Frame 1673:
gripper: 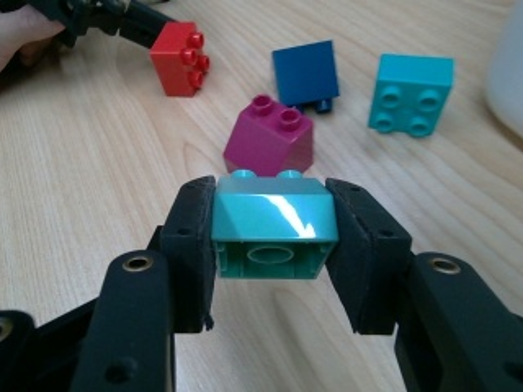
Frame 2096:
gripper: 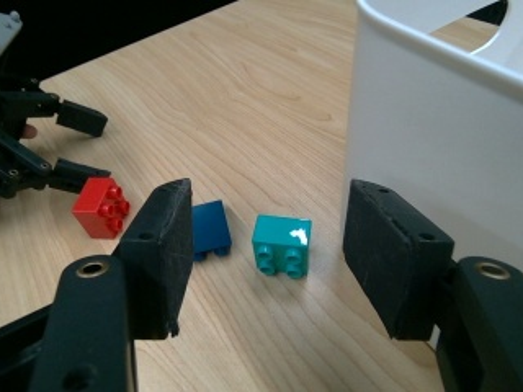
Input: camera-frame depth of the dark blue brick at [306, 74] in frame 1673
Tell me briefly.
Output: 18.2 cm from the camera.
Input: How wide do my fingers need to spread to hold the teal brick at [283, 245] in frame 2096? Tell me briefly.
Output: roughly 3.0 cm
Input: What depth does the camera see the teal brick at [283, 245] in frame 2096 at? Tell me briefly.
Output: About 19.5 cm.
